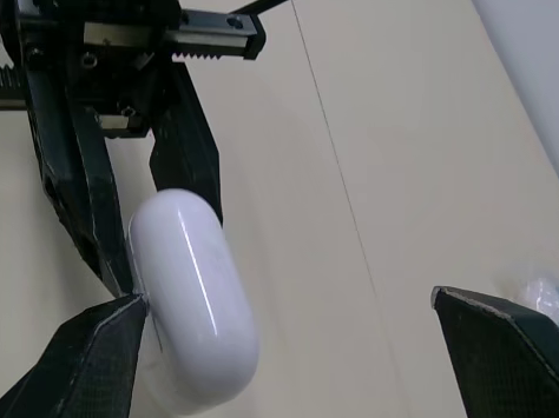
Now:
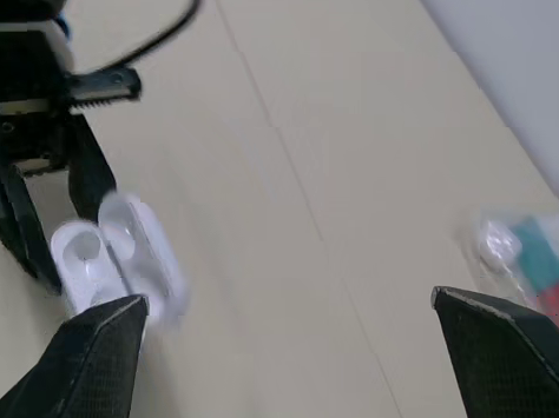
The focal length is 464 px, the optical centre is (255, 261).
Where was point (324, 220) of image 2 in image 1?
[379, 249]
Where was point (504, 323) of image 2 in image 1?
on the gripper
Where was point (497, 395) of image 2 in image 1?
on the gripper
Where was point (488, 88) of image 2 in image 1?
[548, 138]
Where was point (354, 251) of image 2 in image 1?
[404, 288]
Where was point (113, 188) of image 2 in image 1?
moved
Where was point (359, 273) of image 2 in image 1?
[406, 313]
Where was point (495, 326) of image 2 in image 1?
on the gripper
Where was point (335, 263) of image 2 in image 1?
[384, 297]
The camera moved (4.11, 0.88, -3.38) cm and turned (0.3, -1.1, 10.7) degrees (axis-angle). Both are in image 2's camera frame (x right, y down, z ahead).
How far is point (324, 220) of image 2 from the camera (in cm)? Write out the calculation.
Match in image 1: (379, 249)
Lens distortion: small
Corrected for the turn = (379, 249) rotated by (-0.3, 1.1, -10.7) degrees = (384, 228)
Shift in x = 384 - 324 = 60 px
Pixels from centre = 384 - 255 = 129 px
Depth = (focal length * move right - pixels from centre * move ahead) / shift = (464 * 4.11 - 129 * (-3.38)) / 60 = (1907.04 - (-436.02)) / 60 = 2343.06 / 60 = 39.1 cm
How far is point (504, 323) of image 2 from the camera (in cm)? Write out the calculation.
Match in image 1: it moves with the camera, so can't triangulate
Estimated depth: about 7.4 cm
